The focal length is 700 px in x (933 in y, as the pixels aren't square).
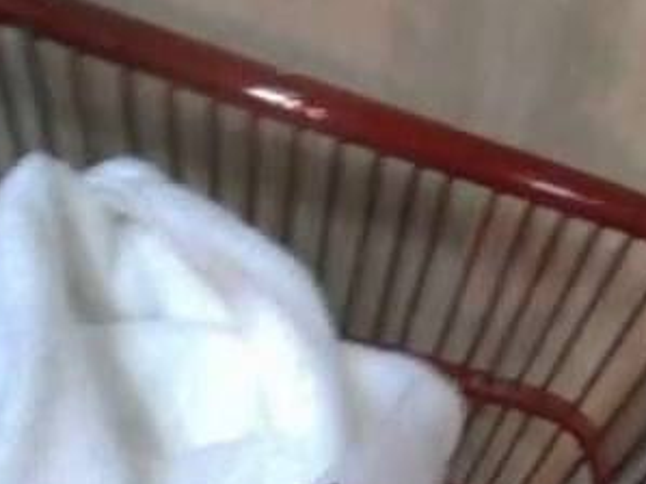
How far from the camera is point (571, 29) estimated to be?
283mm

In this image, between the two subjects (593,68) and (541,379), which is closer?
(593,68)

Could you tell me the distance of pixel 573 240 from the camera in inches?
13.02

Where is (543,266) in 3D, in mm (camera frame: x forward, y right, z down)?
(345, 112, 9)

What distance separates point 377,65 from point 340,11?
0.02 m

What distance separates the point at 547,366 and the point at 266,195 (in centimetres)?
17.3

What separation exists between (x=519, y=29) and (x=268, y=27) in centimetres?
10.9

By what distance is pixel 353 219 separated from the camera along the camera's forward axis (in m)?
0.35

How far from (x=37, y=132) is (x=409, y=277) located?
18.5cm

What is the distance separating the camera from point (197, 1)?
322mm

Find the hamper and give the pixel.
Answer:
[407, 141]

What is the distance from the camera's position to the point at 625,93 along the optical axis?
11.58 inches

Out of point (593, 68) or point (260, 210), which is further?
point (260, 210)

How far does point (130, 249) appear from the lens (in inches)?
12.52

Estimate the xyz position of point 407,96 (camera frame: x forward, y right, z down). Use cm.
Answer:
(32.2, 3.9, -5.0)

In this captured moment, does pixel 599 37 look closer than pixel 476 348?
Yes

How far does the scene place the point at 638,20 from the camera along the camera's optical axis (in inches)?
10.77

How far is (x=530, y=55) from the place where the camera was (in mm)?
295
